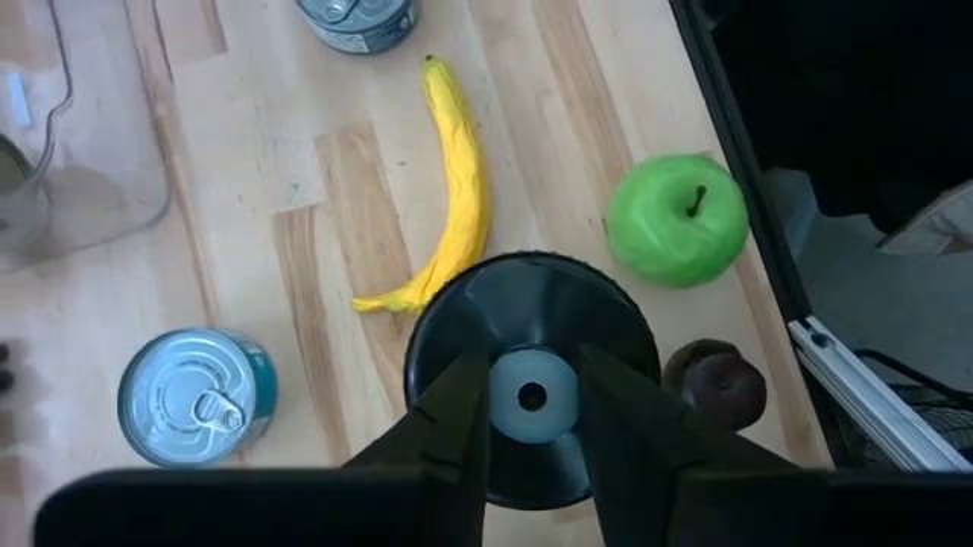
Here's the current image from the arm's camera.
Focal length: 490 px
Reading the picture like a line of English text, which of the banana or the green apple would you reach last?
The green apple
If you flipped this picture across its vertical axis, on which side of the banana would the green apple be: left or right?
Left
